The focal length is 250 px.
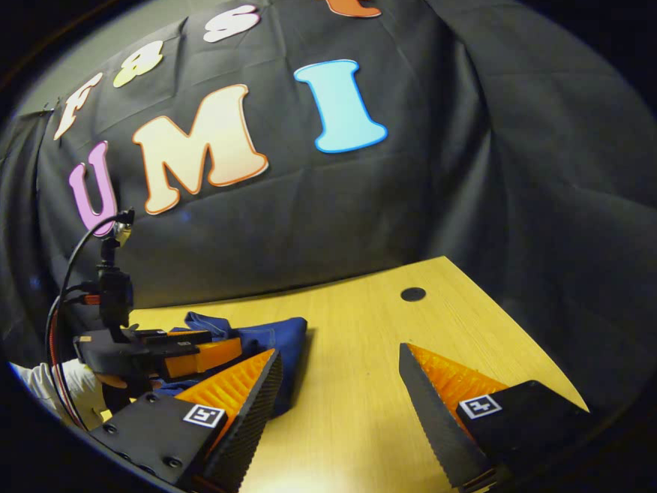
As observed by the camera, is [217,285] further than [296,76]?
Yes

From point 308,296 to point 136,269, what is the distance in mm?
579

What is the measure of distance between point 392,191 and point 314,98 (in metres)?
0.33

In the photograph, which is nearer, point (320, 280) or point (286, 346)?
point (286, 346)

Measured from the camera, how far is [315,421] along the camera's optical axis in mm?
246

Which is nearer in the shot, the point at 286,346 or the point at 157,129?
the point at 286,346

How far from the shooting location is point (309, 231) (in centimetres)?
57.2

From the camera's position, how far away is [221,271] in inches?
24.08

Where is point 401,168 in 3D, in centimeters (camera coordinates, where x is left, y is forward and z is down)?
(-17.3, 52.2, -21.1)

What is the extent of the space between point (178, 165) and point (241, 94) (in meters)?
0.26

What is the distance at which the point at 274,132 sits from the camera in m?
0.50

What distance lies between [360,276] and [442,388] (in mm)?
536

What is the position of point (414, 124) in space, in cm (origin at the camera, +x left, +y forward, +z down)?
(-20.7, 48.5, -33.8)

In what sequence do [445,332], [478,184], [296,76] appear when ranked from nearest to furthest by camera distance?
[445,332], [296,76], [478,184]

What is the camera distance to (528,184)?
0.48 m

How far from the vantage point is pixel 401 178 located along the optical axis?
53.1 centimetres

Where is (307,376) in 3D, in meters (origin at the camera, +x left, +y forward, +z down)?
(0.036, 0.340, 0.243)

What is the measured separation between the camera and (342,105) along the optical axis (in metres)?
0.47

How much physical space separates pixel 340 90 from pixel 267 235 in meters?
0.45

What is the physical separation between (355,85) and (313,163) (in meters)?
0.26

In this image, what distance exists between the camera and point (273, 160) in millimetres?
517

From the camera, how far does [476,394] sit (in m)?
0.07

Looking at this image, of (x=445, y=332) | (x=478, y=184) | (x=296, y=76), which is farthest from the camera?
(x=478, y=184)
